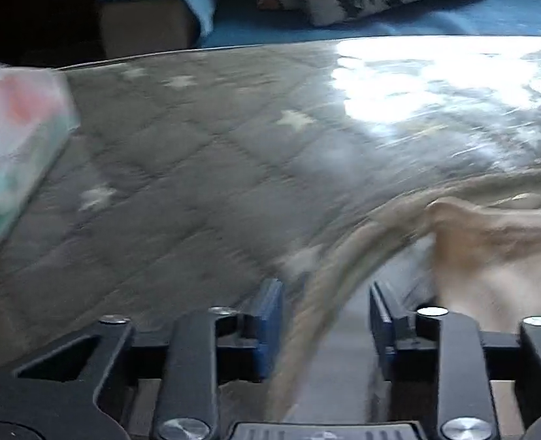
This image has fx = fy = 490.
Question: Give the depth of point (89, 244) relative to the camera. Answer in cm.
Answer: I'd say 25.5 cm.

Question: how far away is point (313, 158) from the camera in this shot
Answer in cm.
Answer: Somewhere near 28.7 cm.

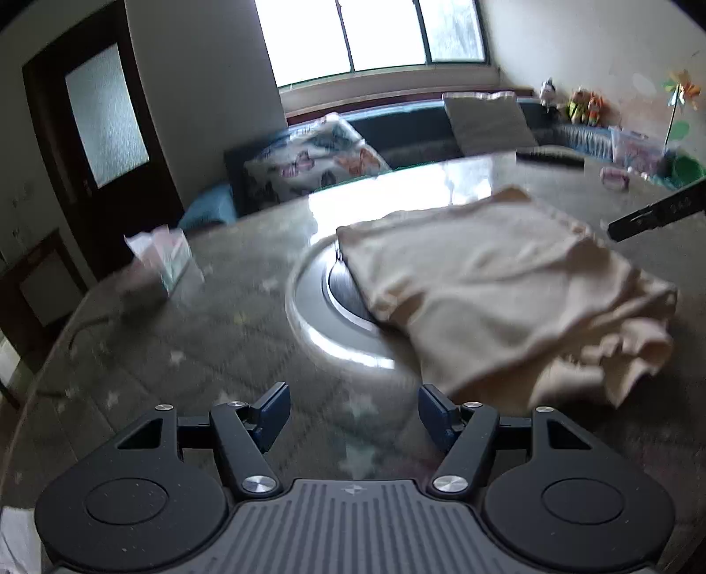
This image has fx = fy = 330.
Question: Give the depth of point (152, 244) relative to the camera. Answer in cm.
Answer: I'd say 39.2 cm.

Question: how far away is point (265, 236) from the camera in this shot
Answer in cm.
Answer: Somewhere near 48.3 cm.

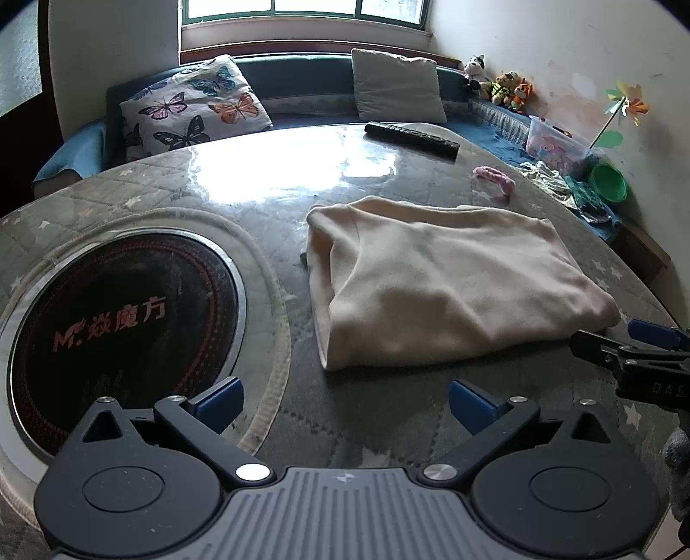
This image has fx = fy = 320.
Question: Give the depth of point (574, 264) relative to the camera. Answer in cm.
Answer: I'd say 27.9 cm.

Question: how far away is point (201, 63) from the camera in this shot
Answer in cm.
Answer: Somewhere near 113.7 cm.

